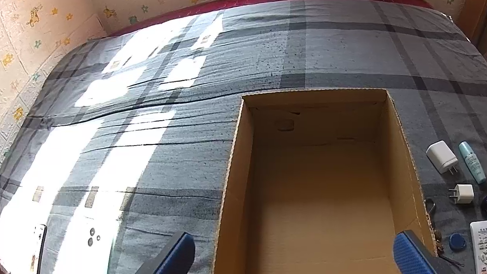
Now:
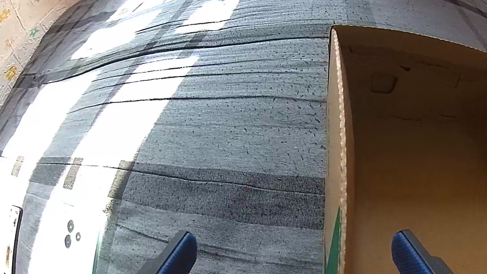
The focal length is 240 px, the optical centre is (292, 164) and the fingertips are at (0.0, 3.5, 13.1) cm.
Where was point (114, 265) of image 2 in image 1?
[124, 252]
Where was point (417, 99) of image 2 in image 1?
[314, 131]
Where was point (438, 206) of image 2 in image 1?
[331, 205]
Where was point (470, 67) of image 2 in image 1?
[345, 102]
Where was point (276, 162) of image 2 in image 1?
[222, 182]
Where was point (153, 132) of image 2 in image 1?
[147, 167]
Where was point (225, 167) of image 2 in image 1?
[192, 187]
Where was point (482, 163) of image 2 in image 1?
[375, 170]
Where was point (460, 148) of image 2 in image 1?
[356, 161]
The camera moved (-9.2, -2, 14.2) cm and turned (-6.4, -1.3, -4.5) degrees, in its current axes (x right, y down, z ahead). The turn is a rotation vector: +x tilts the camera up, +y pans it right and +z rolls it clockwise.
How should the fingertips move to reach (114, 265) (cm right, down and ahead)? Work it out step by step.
Match in image 1: (124, 252)
Lens distortion: large, but it has little effect on this depth
Without the rotation = (124, 252) rotated by (6.4, 1.3, 4.5) degrees = (132, 209)
Disparity in y = 209 - 265 = -56 px
Pixels from centre = 209 - 164 = 45 px
Depth = (focal length * move down - pixels from centre * move ahead) / disparity = (240 * (-2) - 45 * 14.2) / (-56) = (-480 - 639) / (-56) = -1119 / (-56) = 20.0 cm
Right of the camera: about -20.3 cm
Down from the camera: about 11.5 cm
From the fingertips = (right, down, depth) - fingertips = (-20.3, 11.5, 20.0) - (0.0, 3.5, 13.1) = (-20.3, 8.0, 6.9) cm
If I closed now, would that point be between the fingertips? no
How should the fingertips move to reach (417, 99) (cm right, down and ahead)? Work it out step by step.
Match in image 1: (314, 131)
Lens distortion: too large to triangulate
Depth: about 23.7 cm
Right of the camera: about 14.1 cm
Down from the camera: about -7.3 cm
From the fingertips = (right, down, depth) - fingertips = (14.1, -7.3, 23.7) - (0.0, 3.5, 13.1) = (14.1, -10.8, 10.6) cm
If I closed now, would that point be between the fingertips? no
